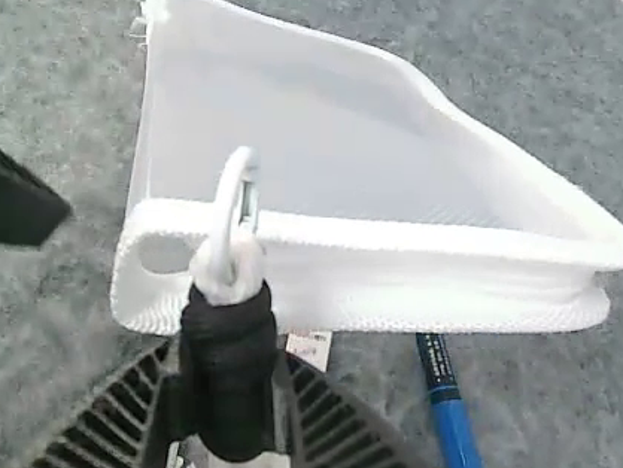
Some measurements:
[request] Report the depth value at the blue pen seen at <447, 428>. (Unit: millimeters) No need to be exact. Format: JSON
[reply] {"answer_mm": 247}
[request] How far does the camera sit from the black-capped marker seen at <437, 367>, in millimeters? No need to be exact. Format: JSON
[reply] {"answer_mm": 259}
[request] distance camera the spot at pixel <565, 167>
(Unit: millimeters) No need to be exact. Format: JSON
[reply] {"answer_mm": 339}
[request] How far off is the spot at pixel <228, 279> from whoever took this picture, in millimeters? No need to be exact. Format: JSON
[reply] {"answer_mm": 123}
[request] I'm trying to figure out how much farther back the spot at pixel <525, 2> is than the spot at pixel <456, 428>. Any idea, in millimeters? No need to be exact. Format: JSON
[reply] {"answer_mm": 155}
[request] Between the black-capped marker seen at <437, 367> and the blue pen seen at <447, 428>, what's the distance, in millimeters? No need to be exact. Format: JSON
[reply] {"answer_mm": 23}
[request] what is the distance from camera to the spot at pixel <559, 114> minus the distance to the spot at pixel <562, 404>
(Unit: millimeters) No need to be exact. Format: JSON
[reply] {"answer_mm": 86}
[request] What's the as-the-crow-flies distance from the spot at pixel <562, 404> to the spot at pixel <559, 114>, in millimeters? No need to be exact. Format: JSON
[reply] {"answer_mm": 158}
